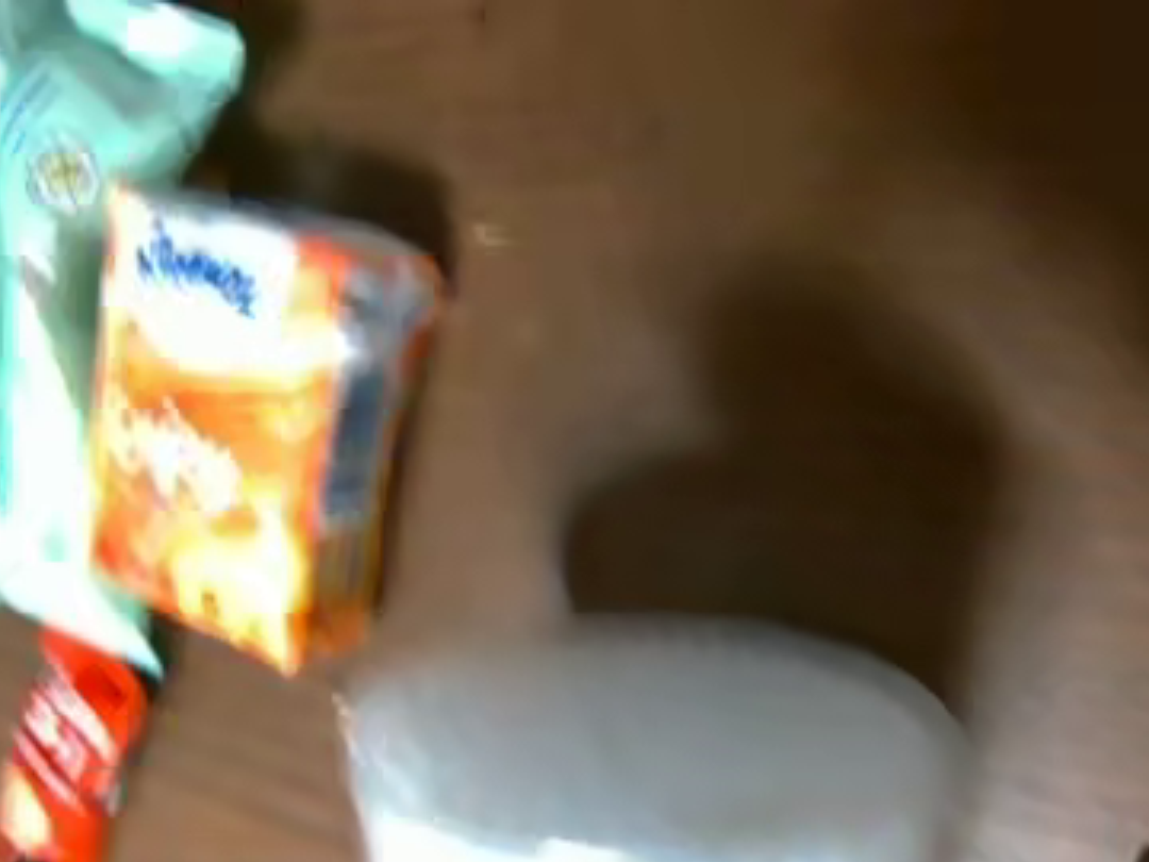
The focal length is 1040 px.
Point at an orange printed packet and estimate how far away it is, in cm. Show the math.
Pixel: (272, 308)
Edge pixels: (208, 629), (280, 214)
Size in the image = √((280 − 208)² + (629 − 214)²) = 421 px
Physical size ≈ 7.3 cm
Distance from the camera = focal length × physical size / size in the image = 1040 × 7.3 / 421 = 18.0 cm
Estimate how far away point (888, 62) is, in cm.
14.8
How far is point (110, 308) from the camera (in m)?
0.180
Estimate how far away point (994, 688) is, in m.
0.160
